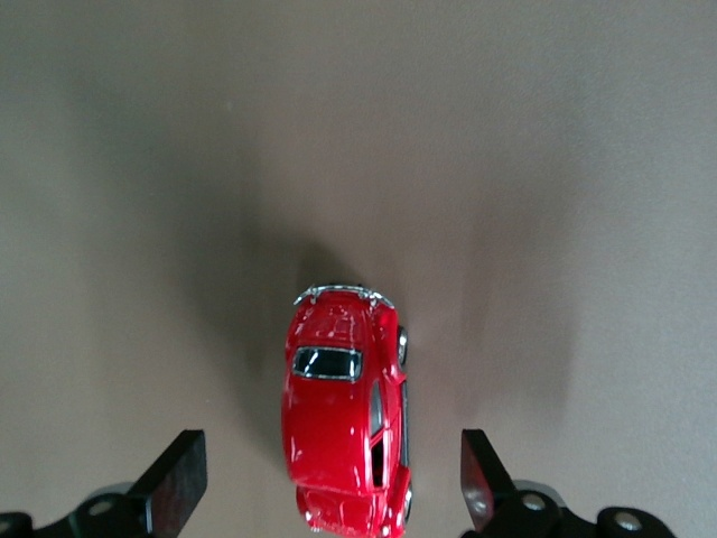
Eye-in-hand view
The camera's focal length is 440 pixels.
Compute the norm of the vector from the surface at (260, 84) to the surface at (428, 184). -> About 7.7 centimeters.
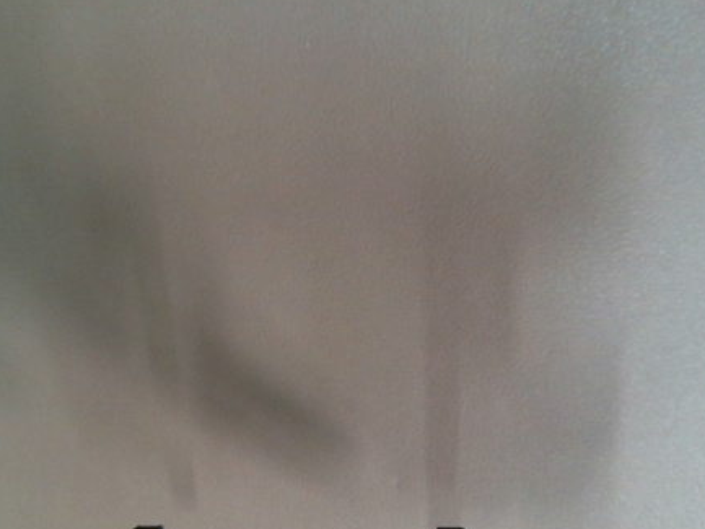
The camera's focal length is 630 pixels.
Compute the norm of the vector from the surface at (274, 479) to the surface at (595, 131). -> About 11.5 centimeters.
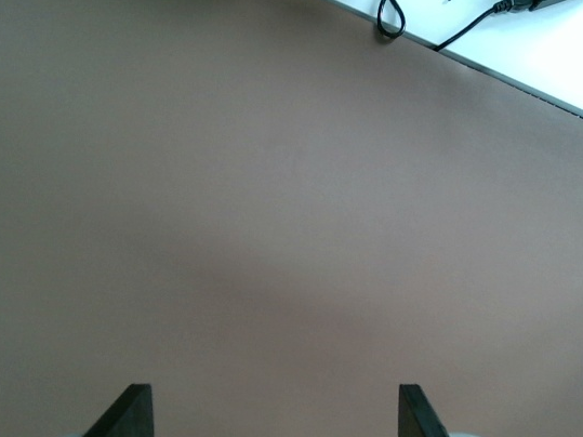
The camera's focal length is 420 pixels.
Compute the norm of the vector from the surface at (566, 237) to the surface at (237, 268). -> About 45.3 centimeters.
